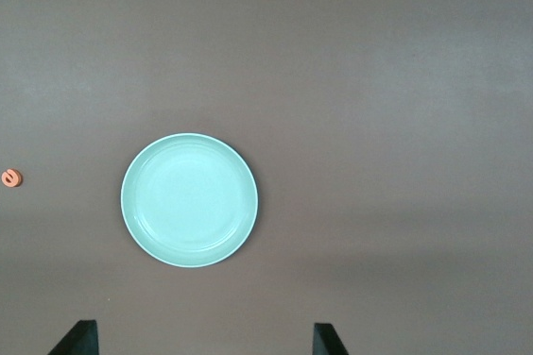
Query: How far would the fingers have to move in a straight line to touch the blue plate seen at (189, 194) (meters)? Round it. Digits only.
Result: 0.39
